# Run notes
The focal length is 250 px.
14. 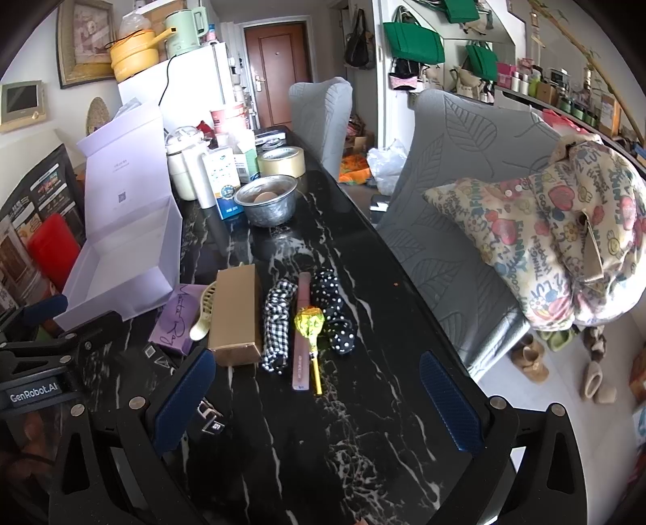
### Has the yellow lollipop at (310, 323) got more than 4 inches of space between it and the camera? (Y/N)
Y

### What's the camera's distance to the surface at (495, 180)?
11.7 inches

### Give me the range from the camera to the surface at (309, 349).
8.5 inches

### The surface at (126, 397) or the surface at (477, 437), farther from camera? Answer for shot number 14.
the surface at (126, 397)

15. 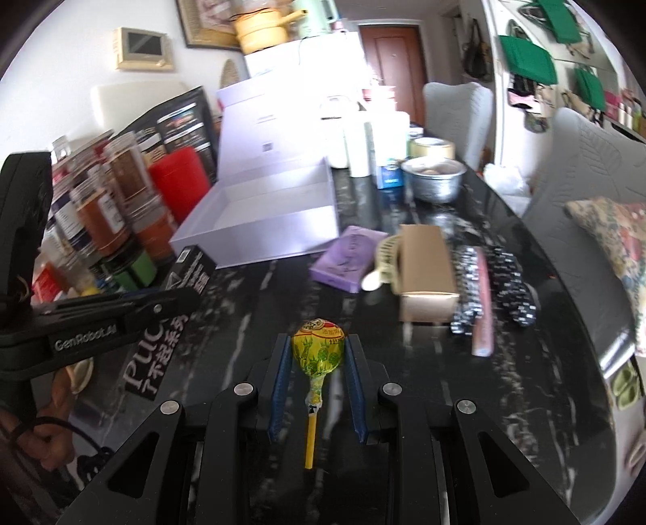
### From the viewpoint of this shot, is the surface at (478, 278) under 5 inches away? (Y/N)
N

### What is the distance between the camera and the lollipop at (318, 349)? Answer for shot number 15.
4.3 inches

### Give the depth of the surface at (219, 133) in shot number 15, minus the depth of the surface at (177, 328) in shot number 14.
8.5 inches

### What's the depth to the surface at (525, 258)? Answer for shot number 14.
8.1 inches

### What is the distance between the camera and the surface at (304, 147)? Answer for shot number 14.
27.8 inches

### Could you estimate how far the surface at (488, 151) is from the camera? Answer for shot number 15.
62.7 inches

